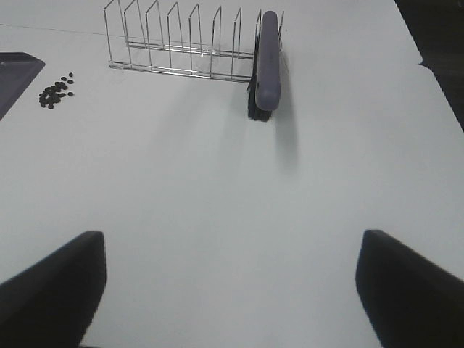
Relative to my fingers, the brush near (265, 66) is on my right.
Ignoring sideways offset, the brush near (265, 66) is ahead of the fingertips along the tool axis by 13.7 in.
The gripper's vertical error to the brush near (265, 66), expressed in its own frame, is 0.9 in up.
